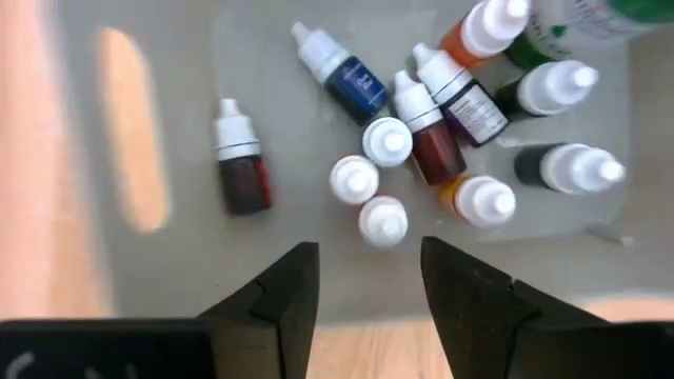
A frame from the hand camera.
Prompt: Find the depth of point (119, 126). Report lengths in m.
Response: 0.153 meters or so.

Prompt: Distance from camera to point (405, 253): does it exceed 0.2 meters?
Response: No.

Prompt: Range to point (140, 193) (m)?
Response: Point (140, 193) sits about 0.156 meters away.

